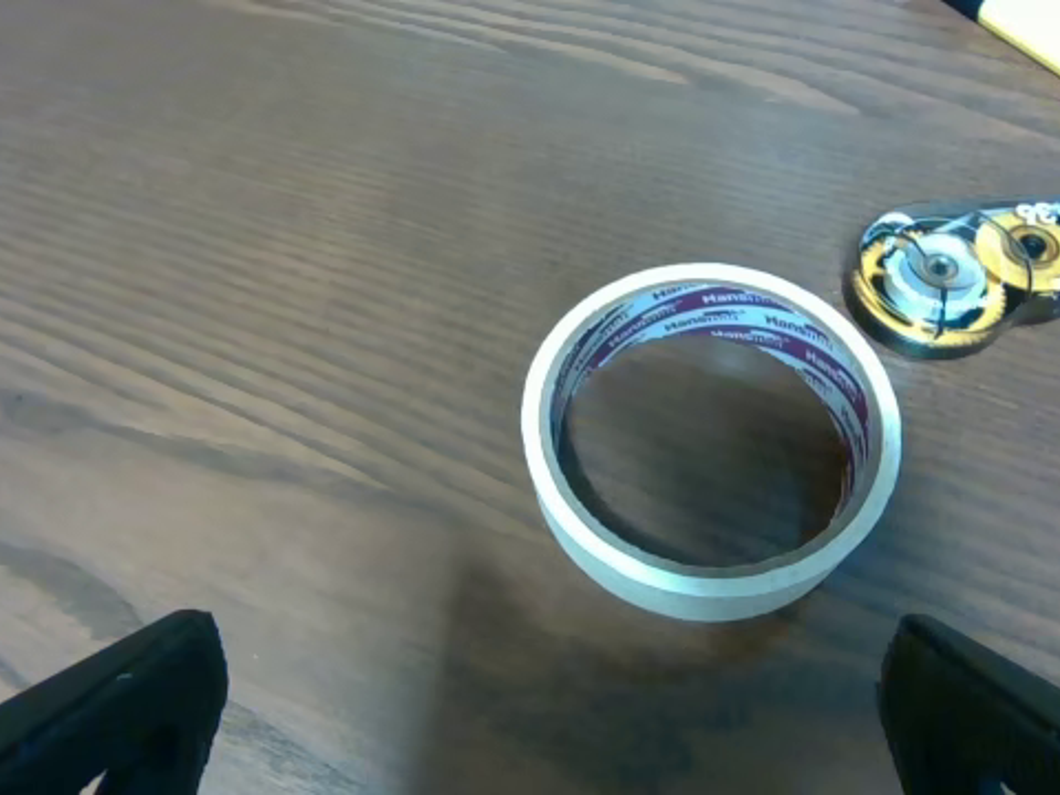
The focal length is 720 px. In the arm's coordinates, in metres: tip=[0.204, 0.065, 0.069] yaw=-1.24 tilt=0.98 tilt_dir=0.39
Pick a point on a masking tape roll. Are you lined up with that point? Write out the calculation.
Masking tape roll: pixel (705, 579)
Going straight down, the gripper lands at: (570, 718)
Error right in the picture ≈ 0.031 m
Error up in the picture ≈ 0.025 m
Picture right, in the arm's axes = (cos(yaw), sin(yaw)) = (cos(-1.24), sin(-1.24)) = (0.325, -0.946)
Picture up, in the arm's axes = (-sin(yaw), cos(yaw)) = (0.946, 0.325)
Move = error right · picture right + error up · picture up = 0.031 · (0.325, -0.946) + 0.025 · (0.946, 0.325) = (0.034, -0.021) m
Target = tip + move = (0.204, 0.065) + (0.034, -0.021) = (0.238, 0.044) m
Length of the move = √(0.034² + (-0.021)²) = 0.040 m
Lined up (within 0.02 m)? 0.040 ≥ 0.02, so no
